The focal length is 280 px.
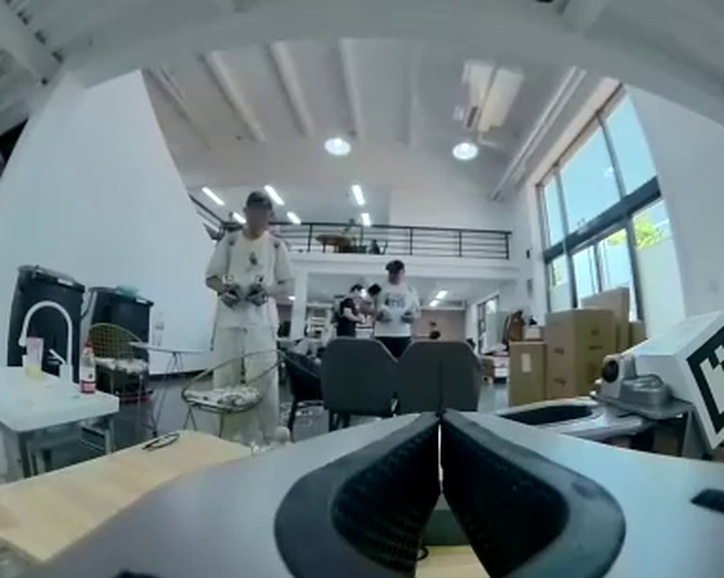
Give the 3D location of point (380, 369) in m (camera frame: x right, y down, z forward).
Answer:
(0.095, 0.443, 1.554)

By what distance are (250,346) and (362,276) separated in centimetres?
492.5

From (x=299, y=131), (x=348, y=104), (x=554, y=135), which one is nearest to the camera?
(x=554, y=135)

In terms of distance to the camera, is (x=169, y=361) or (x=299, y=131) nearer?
(x=169, y=361)

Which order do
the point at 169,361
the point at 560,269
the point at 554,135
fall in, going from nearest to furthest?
the point at 169,361, the point at 554,135, the point at 560,269

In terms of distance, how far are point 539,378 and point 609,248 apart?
9.252 ft

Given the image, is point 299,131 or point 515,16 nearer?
point 515,16

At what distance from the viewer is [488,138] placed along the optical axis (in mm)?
5296

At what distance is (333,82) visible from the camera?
529.2 centimetres

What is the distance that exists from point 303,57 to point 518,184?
5637 mm

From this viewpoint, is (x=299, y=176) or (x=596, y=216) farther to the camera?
(x=299, y=176)

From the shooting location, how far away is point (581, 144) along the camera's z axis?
3.866m

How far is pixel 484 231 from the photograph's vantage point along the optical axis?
6.556 meters

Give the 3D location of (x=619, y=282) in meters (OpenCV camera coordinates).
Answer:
(3.807, -0.051, 3.196)

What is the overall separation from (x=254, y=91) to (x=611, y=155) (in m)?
7.205

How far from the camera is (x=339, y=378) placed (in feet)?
5.182

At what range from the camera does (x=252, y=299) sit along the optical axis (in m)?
1.790

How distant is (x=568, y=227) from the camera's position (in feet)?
14.928

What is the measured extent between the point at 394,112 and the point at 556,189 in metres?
4.041

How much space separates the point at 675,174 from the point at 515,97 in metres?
3.378

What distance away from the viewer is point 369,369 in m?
1.561

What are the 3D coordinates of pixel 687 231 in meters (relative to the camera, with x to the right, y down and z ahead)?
(3.284, -0.566, 1.717)

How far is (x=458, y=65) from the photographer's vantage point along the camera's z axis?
4.103 metres
